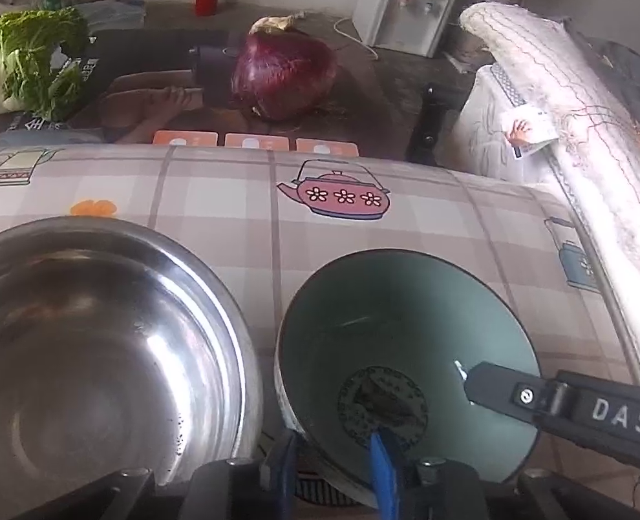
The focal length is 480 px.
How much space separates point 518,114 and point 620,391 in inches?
15.97

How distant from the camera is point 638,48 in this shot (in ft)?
5.542

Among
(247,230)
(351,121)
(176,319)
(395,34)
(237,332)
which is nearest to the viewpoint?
(237,332)

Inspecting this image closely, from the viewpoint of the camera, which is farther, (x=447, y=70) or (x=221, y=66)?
(x=447, y=70)

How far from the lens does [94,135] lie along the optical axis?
39.3 centimetres

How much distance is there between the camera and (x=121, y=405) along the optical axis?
197mm

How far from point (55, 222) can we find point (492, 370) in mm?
200

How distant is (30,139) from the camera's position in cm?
37.6

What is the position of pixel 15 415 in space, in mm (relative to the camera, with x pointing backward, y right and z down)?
(-180, -140, 65)

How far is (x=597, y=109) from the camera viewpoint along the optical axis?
370 millimetres

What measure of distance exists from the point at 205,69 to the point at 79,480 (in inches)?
17.45

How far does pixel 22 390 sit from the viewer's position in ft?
0.615

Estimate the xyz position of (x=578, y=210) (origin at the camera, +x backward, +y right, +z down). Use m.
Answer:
(-0.381, 0.226, -0.050)

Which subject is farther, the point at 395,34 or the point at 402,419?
the point at 395,34

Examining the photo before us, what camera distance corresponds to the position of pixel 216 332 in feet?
0.624

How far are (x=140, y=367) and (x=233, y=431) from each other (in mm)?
71

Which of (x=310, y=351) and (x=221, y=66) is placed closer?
(x=310, y=351)

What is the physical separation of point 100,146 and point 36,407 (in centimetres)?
21.1

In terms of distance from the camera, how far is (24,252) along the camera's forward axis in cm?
19.3

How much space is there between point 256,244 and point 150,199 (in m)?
0.075

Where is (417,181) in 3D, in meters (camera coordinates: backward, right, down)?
(-0.354, 0.073, -0.060)

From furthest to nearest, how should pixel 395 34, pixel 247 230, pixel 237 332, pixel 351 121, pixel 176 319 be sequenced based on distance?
pixel 395 34 → pixel 351 121 → pixel 247 230 → pixel 176 319 → pixel 237 332

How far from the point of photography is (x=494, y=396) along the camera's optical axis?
0.554ft
